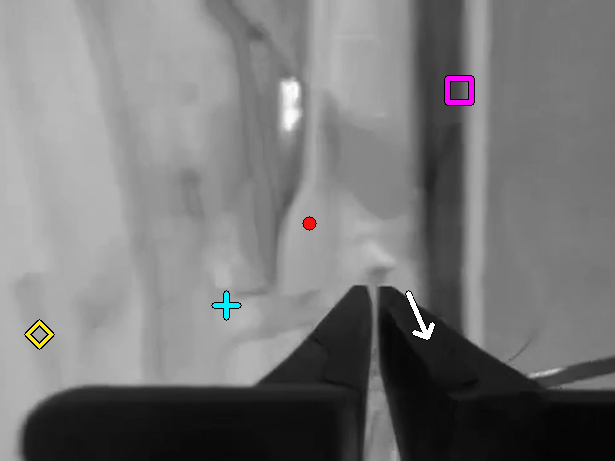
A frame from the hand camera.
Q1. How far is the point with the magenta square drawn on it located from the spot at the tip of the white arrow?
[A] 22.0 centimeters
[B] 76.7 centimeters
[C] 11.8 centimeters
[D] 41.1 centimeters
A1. [A]

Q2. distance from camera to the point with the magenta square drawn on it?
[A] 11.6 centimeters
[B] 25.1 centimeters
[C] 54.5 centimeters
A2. [B]

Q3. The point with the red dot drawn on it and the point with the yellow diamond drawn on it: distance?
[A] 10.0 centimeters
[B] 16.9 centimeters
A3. [B]

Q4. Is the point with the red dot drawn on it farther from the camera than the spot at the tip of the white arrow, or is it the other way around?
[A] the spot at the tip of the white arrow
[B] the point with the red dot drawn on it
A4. [B]

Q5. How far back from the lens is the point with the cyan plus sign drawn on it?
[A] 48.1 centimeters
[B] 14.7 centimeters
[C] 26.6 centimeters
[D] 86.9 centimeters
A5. [C]

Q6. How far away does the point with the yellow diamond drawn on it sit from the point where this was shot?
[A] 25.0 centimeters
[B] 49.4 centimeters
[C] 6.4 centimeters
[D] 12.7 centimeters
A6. [A]

